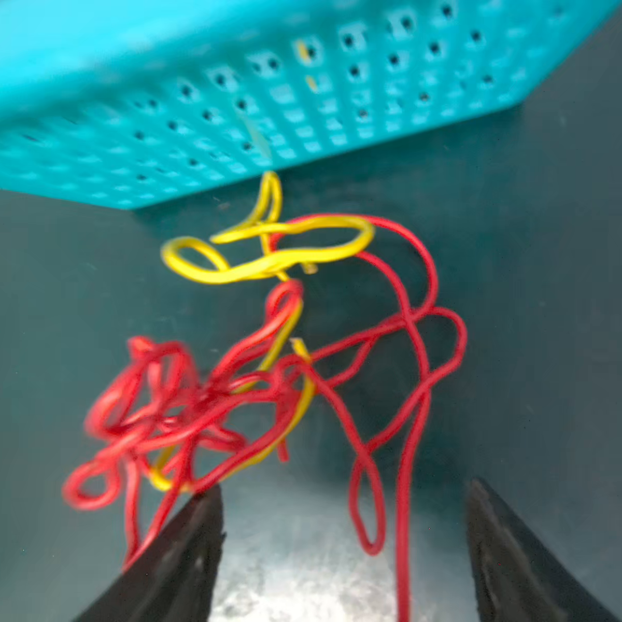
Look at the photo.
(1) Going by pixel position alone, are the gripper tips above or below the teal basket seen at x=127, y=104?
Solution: Below.
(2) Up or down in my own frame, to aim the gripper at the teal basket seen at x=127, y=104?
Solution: Up.
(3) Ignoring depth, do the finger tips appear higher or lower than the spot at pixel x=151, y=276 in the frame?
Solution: Lower.
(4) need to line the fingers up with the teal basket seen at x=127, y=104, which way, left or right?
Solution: Left.
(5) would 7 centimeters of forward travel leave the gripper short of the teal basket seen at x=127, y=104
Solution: No.
